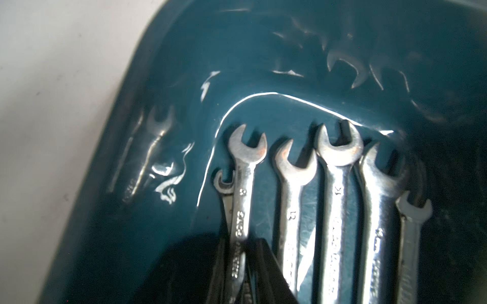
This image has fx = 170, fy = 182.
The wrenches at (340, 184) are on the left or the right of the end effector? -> right
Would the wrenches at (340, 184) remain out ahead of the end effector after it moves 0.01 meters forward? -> Yes.
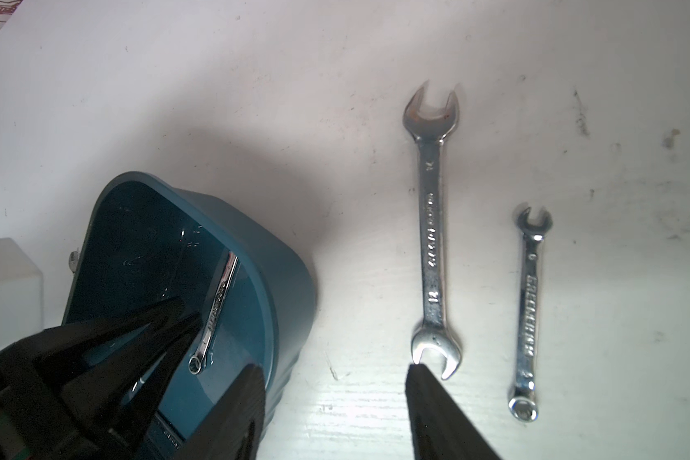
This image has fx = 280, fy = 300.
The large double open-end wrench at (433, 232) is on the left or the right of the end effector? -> right
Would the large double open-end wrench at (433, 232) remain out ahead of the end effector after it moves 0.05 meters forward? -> Yes.
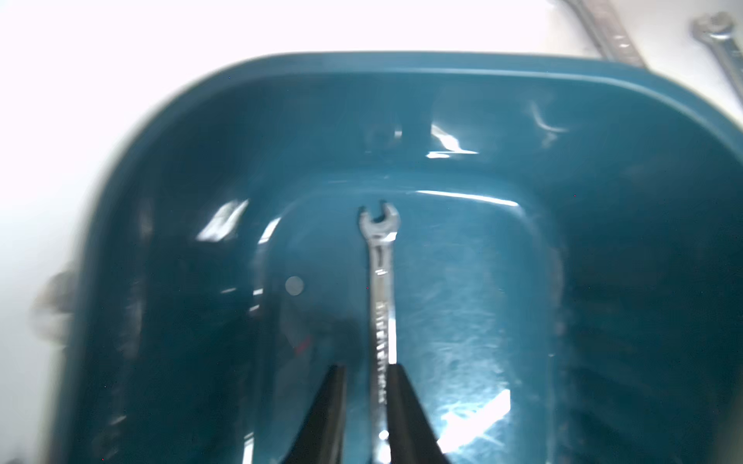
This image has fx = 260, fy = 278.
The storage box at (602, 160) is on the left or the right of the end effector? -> right
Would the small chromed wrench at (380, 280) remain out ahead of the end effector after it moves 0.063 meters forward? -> No.
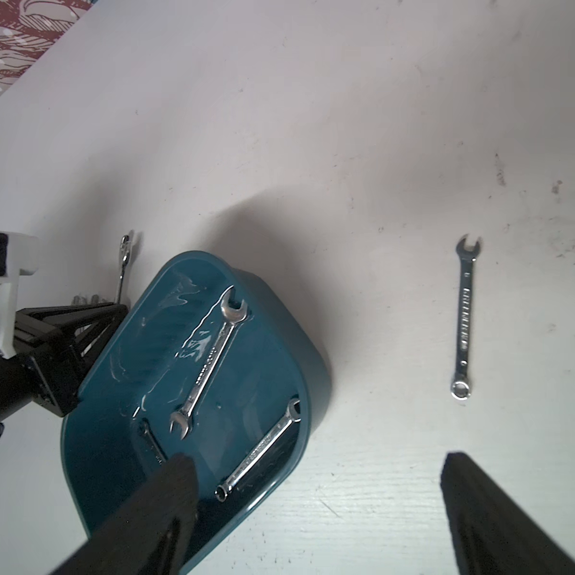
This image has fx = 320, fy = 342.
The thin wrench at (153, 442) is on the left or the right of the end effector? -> left
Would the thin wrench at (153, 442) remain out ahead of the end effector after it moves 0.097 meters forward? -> Yes.
